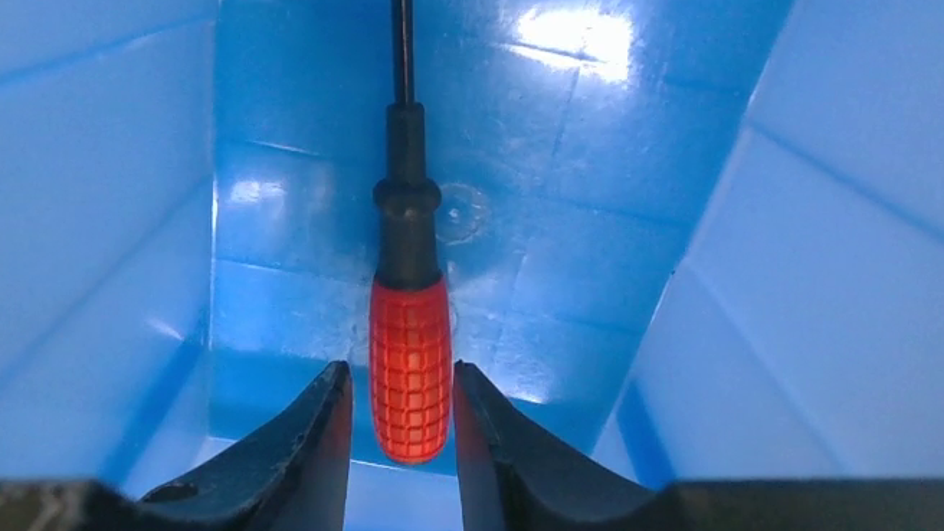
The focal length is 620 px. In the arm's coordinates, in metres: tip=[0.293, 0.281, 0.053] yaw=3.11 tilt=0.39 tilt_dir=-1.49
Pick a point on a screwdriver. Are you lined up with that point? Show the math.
Screwdriver: at (410, 312)
Going straight down, the gripper lands at: (408, 346)
Gap right in the image ≈ 0.001 m
Gap up in the image ≈ 0.009 m
Image right, in the arm's axes = (cos(yaw), sin(yaw)) = (cos(3.11), sin(3.11)) = (-1.000, 0.032)
Image up, in the arm's axes = (-sin(yaw), cos(yaw)) = (-0.032, -1.000)
Move = gap right · image right + gap up · image up = 0.001 · (-1.000, 0.032) + 0.009 · (-0.032, -1.000) = (-0.001, -0.009) m
Target = tip + move = (0.293, 0.281) + (-0.001, -0.009) = (0.292, 0.272) m
Distance to move = √((-0.001)² + (-0.009)²) = 0.009 m
Lined up (within 0.02 m)? 0.009 < 0.02, so yes
